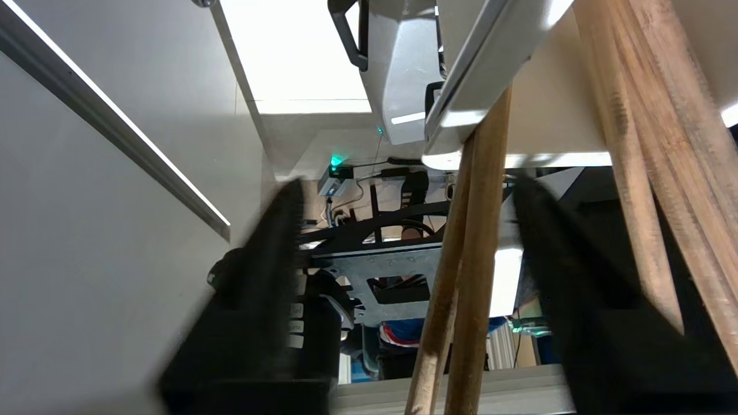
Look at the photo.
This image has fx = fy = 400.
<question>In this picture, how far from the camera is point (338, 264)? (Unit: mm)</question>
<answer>328</answer>
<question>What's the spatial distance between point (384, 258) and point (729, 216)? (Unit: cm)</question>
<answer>24.1</answer>
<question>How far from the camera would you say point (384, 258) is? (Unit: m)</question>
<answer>0.318</answer>
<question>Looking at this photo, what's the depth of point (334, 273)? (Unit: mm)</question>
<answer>339</answer>
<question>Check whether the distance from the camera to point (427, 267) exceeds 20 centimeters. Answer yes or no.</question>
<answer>yes</answer>
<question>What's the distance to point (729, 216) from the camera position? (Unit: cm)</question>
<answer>9.4</answer>
